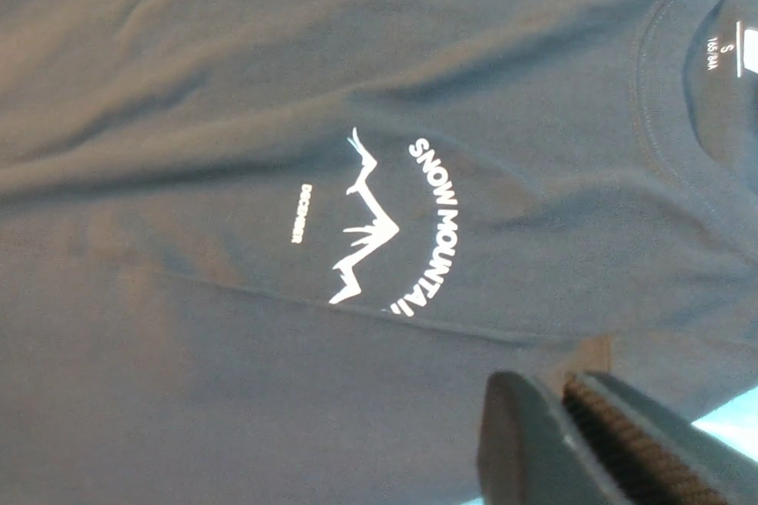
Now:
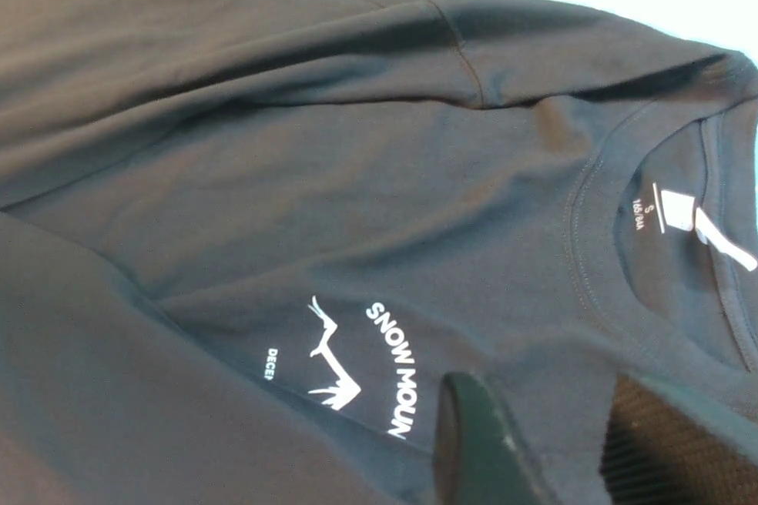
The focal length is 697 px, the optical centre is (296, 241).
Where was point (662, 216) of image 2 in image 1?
[740, 59]
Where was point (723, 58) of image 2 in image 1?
out of view
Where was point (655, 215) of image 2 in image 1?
[733, 57]
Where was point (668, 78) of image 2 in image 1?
out of view
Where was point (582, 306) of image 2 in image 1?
[642, 150]
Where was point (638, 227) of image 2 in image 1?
[711, 67]
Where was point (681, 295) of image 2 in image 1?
[748, 143]
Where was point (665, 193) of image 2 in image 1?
[749, 33]
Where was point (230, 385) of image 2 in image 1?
[263, 217]
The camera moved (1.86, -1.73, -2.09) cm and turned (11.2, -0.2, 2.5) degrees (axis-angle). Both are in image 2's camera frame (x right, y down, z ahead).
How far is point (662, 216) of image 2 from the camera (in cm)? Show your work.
Same point in image 1: (740, 59)
Lens distortion: small
Without the rotation = (740, 59) rotated by (-11.2, 0.2, -2.5) degrees = (723, 180)
Shift in x = 723 − 662 = 61 px
Pixels from centre = 723 − 296 = 427 px
Depth = (focal length × move right − pixels from centre × move ahead) / shift = (697 × 1.86 − 427 × (-2.09)) / 61 = (1296.42 − (-892.43)) / 61 = 2188.85 / 61 = 35.9 cm
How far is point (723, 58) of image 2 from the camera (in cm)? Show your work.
Same point in image 1: out of view, so can't triangulate
Depth by eye ≈ 40.4 cm
